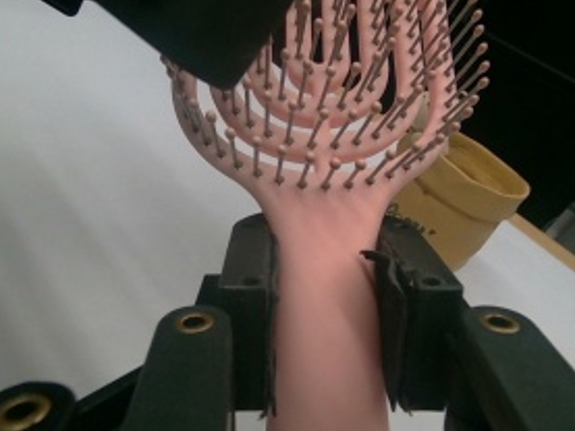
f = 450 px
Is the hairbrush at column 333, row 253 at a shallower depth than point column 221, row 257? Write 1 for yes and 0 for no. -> 1
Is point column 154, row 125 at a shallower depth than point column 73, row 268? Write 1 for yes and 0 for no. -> 0
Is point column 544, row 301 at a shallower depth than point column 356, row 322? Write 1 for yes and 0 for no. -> 0
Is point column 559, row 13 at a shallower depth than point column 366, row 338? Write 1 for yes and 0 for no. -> 0
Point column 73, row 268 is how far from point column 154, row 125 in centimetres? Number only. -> 14.5
